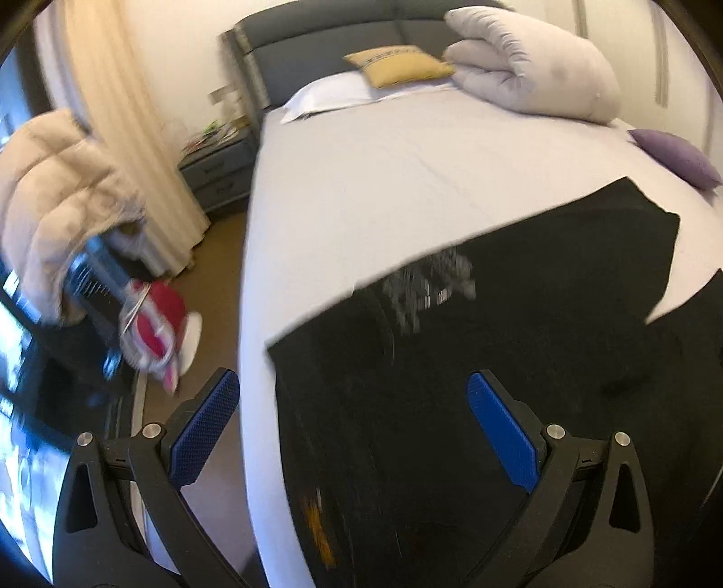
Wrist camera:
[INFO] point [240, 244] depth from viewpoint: 1366 millimeters
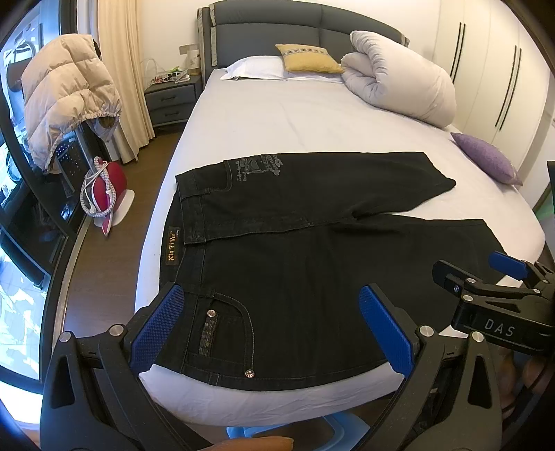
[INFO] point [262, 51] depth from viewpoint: 1363 millimeters
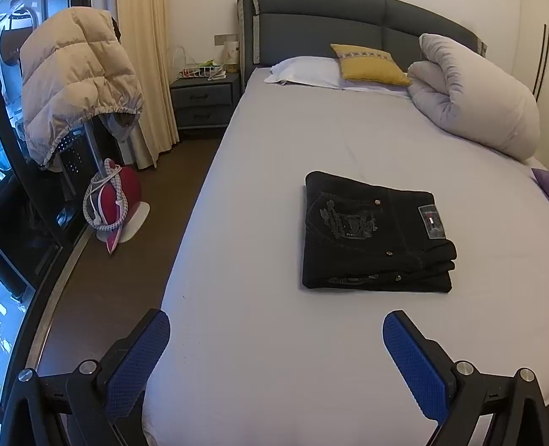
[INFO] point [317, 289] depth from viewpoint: 353 millimeters
